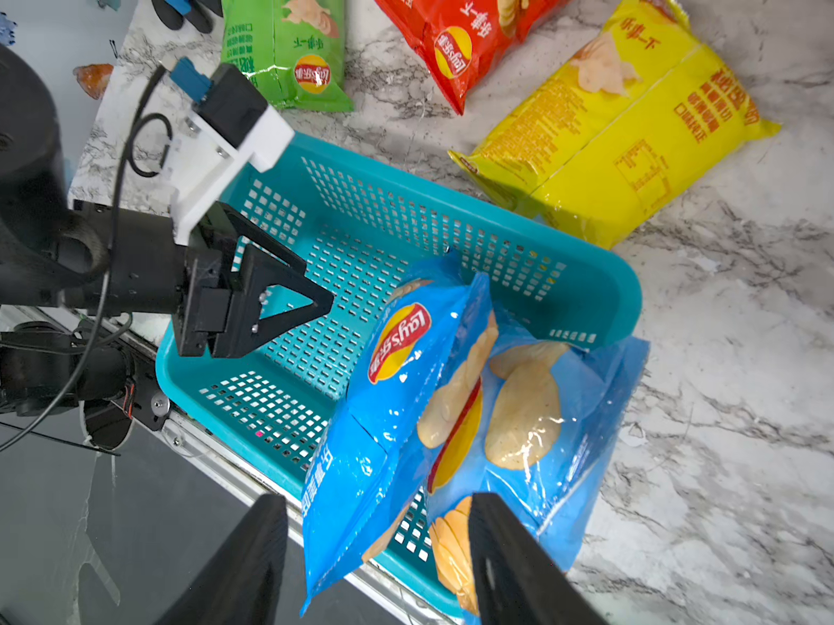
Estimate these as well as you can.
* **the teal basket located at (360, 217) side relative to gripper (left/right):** Left.
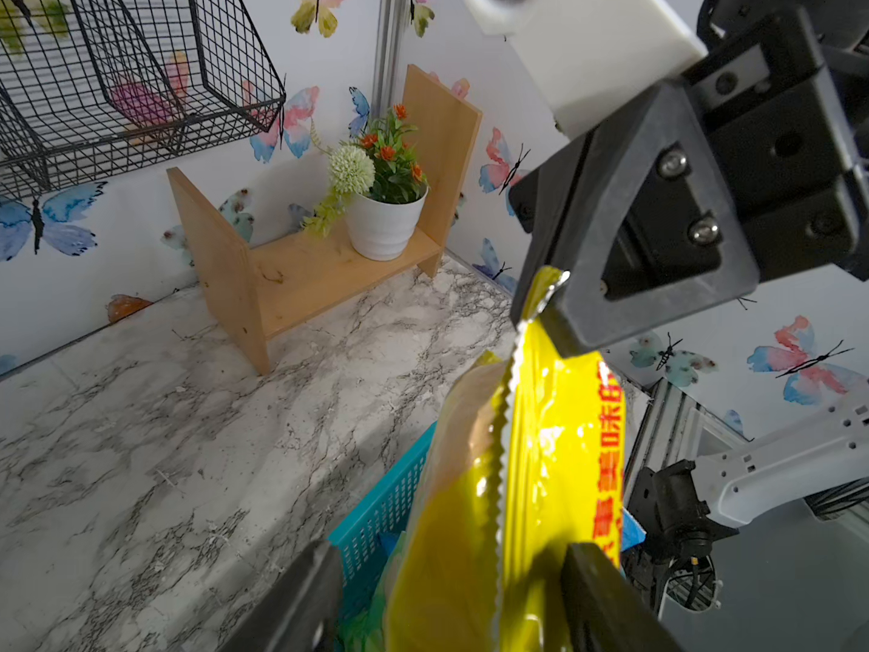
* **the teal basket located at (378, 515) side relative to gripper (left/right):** Left.
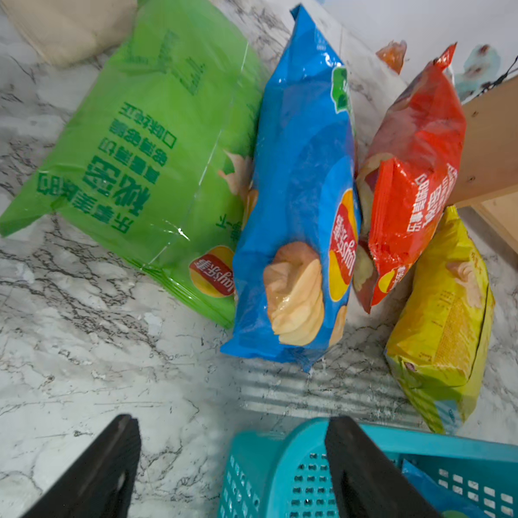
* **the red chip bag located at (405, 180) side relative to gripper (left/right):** Right.
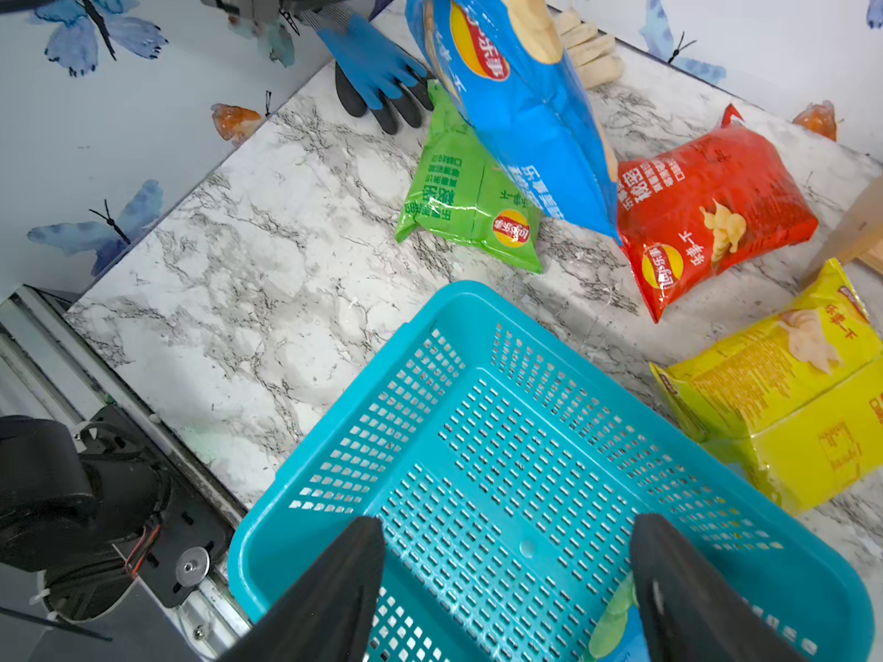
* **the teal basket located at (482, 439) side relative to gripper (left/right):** Left.
